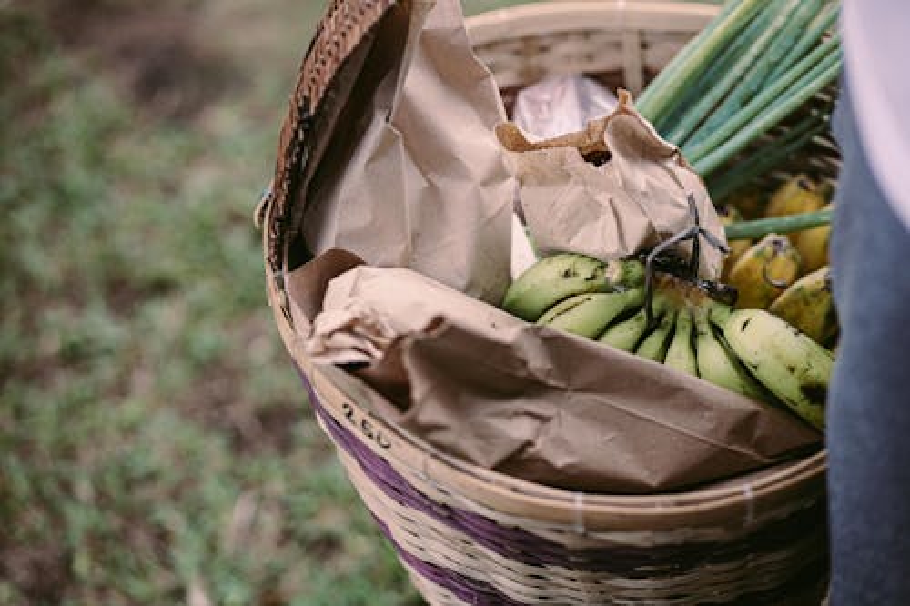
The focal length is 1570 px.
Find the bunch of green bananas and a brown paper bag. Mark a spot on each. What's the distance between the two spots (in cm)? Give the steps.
Bunch of green bananas: pixel (677, 330), depth ≈ 102.0 cm
Brown paper bag: pixel (534, 392), depth ≈ 94.2 cm
Offset in the image plane ≈ 10.4 cm
Depth offset = 102.0 - 94.2 = 7.8 cm
Total distance = √(offset in the image plane² + depth offset²) = √(10.4² + 7.8²) = 13.0 cm
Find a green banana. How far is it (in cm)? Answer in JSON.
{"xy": [566, 282], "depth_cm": 103.9}
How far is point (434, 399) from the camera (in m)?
0.916
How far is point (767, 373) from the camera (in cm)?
96.0
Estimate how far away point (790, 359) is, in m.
0.954
